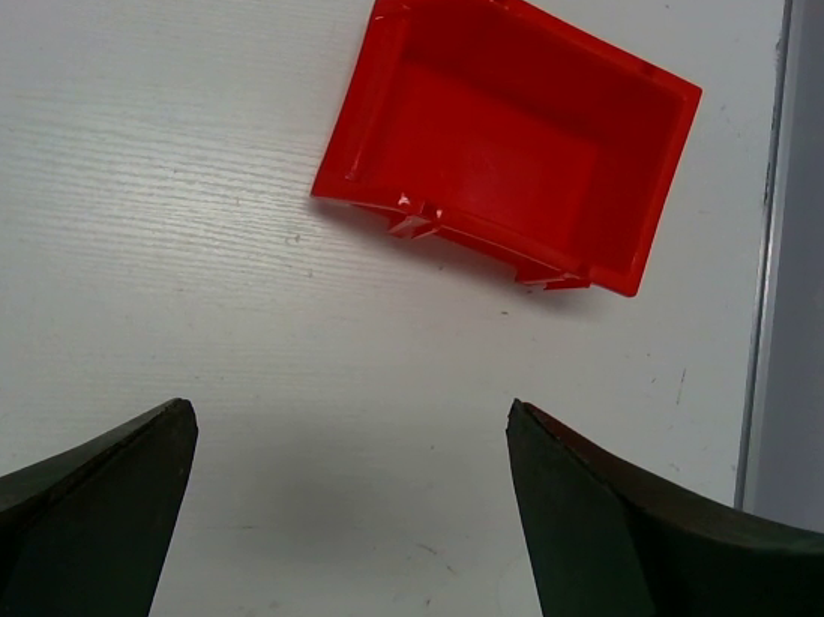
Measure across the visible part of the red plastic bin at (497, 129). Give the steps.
Physical size ≈ 18.1 cm
Opposite edges: (352, 80), (668, 187)
Size in pixels = √((668 − 352)² + (187 − 80)²) = 334 px
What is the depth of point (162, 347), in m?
0.34
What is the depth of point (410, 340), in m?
0.37
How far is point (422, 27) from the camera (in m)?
0.32
